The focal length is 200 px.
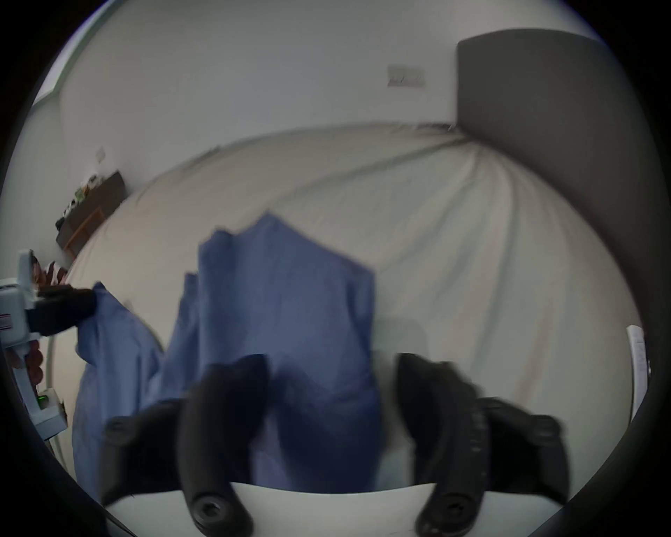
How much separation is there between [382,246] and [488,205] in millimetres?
187

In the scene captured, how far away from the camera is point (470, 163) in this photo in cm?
33.0

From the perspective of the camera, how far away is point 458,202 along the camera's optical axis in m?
0.223

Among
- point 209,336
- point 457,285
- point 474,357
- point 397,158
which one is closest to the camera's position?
point 474,357

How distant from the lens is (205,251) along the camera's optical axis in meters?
0.245

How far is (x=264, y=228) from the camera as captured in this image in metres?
0.220

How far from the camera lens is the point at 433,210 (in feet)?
0.699

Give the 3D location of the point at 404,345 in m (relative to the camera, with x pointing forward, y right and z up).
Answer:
(0.118, 0.044, -0.049)

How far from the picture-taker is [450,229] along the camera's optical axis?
7.42 inches

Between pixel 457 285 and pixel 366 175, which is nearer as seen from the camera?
pixel 457 285

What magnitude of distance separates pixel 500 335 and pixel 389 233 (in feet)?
0.454

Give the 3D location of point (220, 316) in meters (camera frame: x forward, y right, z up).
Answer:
(0.184, -0.122, -0.051)

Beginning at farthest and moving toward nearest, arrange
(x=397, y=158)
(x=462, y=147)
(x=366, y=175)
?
(x=462, y=147), (x=397, y=158), (x=366, y=175)

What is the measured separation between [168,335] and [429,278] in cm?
24.0

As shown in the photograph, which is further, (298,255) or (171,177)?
(171,177)

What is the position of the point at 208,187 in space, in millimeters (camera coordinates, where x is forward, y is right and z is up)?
(380, -299, 193)

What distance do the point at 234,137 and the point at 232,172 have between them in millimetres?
656

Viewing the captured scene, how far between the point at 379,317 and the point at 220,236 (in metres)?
0.255

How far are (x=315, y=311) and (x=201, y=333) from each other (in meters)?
0.125

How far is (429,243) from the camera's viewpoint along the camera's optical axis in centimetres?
17.7

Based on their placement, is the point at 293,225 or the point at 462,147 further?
the point at 462,147

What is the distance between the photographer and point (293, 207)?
24.8 cm

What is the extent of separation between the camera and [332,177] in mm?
301
